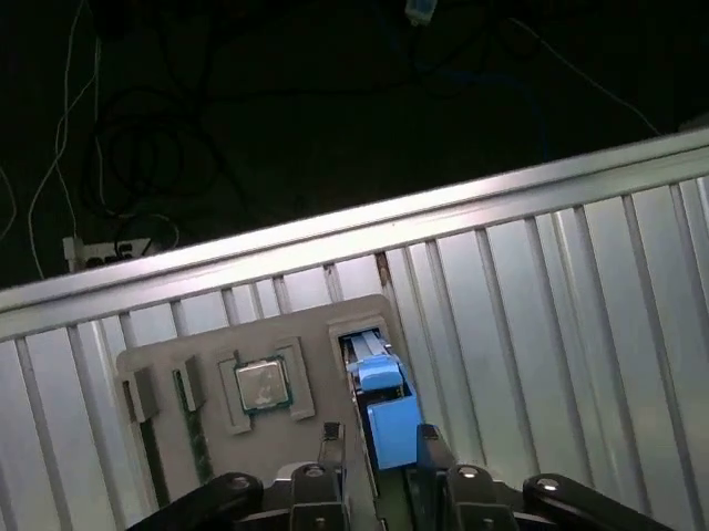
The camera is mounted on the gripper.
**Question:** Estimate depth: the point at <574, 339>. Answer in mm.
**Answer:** That's 336 mm.

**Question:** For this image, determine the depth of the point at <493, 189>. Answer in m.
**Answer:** 0.331 m.

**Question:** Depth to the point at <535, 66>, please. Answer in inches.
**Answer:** 45.4 in.

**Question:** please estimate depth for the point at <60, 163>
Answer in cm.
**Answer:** Depth: 115.8 cm.

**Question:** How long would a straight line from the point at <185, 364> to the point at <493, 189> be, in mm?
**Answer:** Estimated: 255 mm.

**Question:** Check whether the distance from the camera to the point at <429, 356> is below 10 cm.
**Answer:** No.

